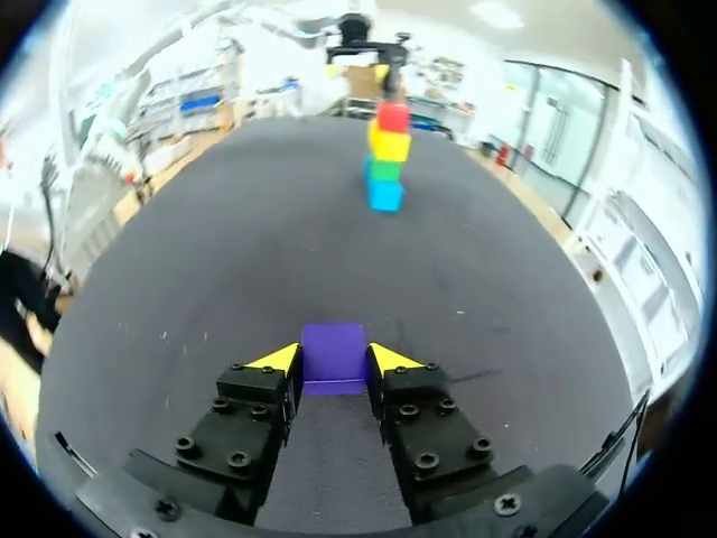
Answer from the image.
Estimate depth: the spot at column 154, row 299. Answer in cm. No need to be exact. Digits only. 15
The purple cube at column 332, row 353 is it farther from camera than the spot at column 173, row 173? No.
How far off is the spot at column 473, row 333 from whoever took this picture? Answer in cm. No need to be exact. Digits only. 16
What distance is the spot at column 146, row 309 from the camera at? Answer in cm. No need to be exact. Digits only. 14
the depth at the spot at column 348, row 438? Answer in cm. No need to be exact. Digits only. 11
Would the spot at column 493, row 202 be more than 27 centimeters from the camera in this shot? Yes.
